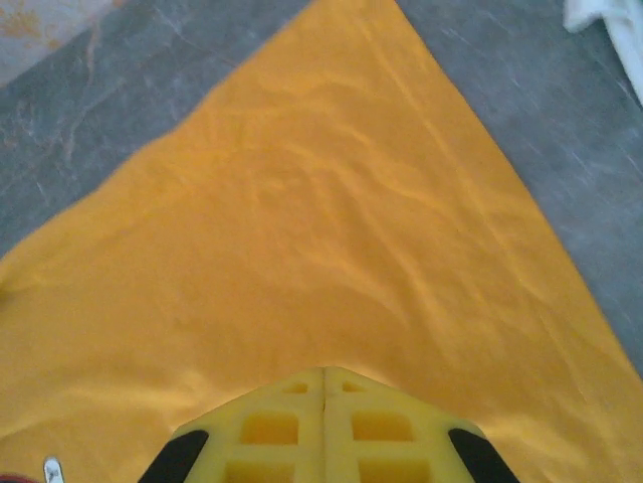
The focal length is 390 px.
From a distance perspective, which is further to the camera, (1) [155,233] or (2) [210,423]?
(1) [155,233]

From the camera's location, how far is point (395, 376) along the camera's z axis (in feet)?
0.609

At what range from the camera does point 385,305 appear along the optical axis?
0.191 metres

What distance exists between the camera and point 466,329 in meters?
0.176

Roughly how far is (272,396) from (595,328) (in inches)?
5.80

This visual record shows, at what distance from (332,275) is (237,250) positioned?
0.059 m

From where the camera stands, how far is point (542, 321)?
0.542ft

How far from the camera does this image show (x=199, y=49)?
249 mm

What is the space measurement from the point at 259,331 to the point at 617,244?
0.171 meters

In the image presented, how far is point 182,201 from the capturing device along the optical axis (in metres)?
0.242

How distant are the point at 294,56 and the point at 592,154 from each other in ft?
0.516

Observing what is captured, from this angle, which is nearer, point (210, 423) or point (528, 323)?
point (210, 423)

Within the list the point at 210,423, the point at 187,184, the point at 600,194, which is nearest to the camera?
the point at 210,423

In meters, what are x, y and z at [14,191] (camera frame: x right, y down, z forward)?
(-0.244, -0.036, 0.305)

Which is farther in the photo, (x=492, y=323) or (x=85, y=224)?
(x=85, y=224)

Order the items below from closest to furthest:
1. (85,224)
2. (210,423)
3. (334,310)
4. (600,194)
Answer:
(210,423)
(600,194)
(334,310)
(85,224)

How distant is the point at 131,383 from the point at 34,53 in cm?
26.4

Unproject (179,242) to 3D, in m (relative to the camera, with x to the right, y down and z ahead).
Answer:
(-0.090, 0.002, 0.240)

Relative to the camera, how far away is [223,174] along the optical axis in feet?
0.763

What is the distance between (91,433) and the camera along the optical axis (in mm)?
253

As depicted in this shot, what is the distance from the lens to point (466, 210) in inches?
7.10

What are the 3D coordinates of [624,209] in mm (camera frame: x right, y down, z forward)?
(121, -12, 158)

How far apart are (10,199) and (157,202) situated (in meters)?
0.152
